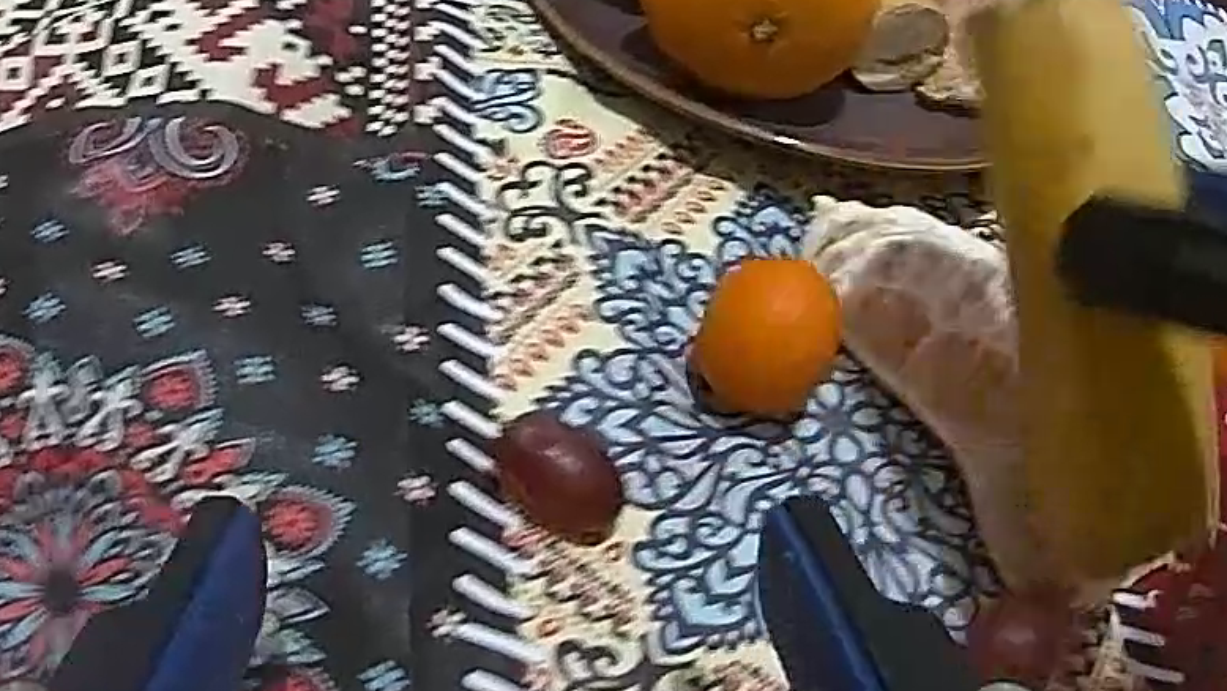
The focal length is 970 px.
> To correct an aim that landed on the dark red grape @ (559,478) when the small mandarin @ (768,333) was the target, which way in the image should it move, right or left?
Right.
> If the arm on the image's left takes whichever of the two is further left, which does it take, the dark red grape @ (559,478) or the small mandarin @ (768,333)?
The dark red grape.
